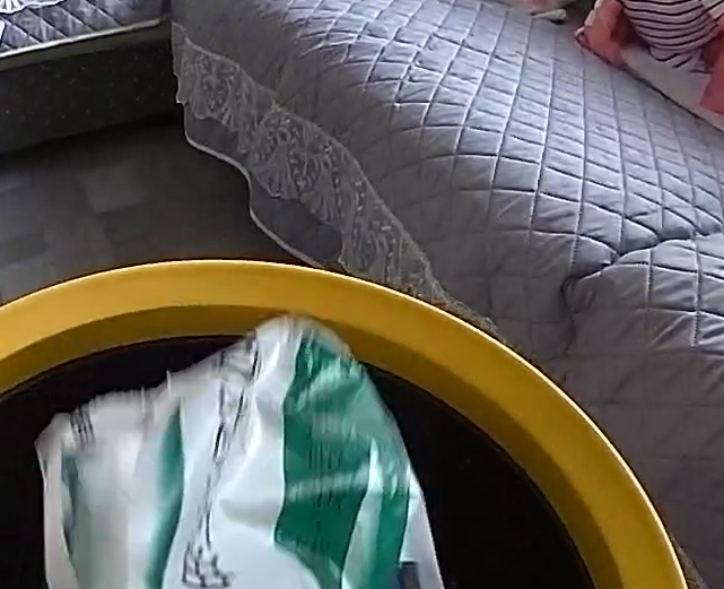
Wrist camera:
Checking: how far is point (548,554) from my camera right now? Somewhere near 20.4 cm.
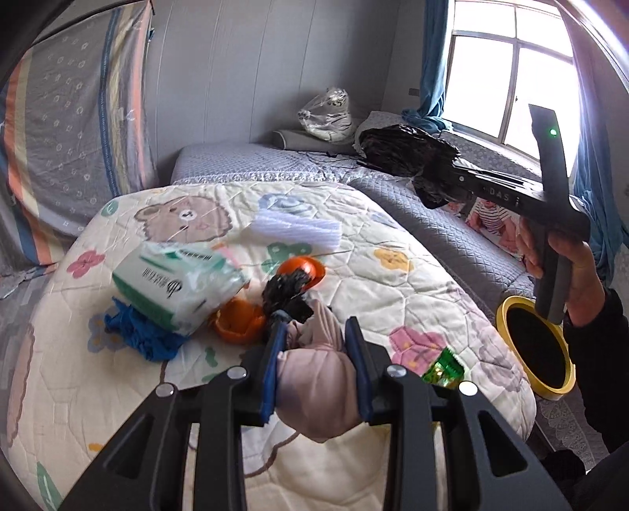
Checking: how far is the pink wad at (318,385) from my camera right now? Somewhere near 8.2 cm.
